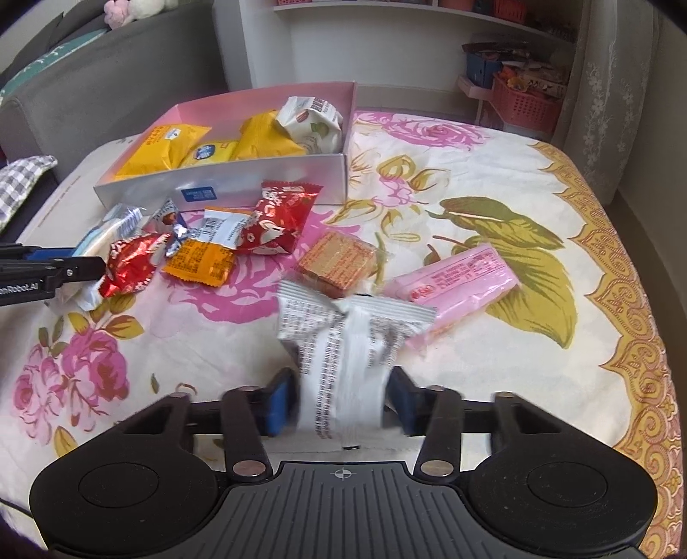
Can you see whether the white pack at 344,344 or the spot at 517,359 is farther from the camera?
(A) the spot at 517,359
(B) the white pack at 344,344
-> (A) the spot at 517,359
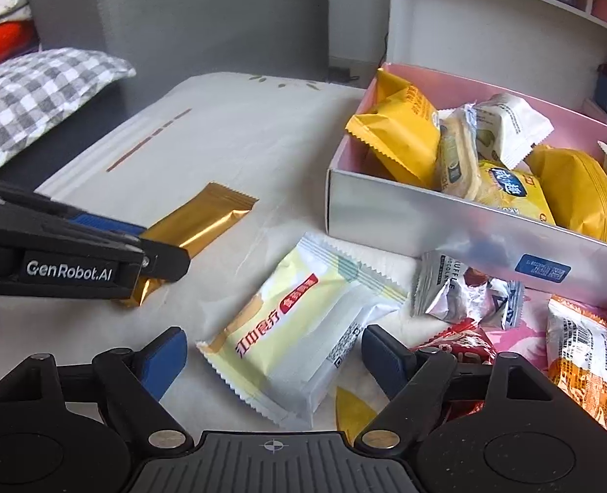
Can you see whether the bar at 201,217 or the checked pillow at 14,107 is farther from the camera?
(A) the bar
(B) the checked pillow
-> (B) the checked pillow
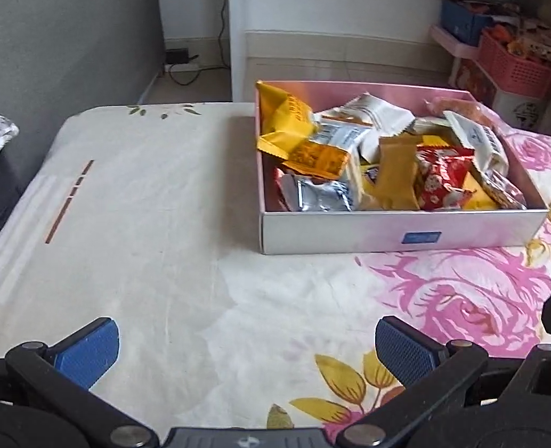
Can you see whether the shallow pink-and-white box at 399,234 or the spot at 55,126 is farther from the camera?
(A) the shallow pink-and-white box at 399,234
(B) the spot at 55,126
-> (B) the spot at 55,126
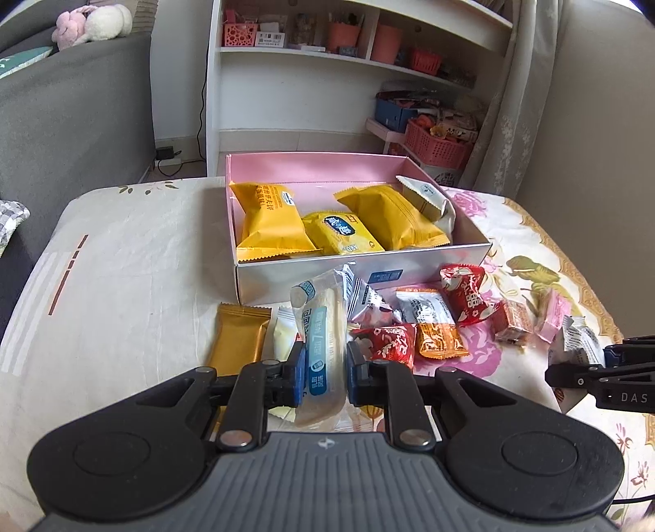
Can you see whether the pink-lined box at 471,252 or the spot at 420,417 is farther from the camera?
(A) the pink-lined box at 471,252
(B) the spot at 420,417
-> (A) the pink-lined box at 471,252
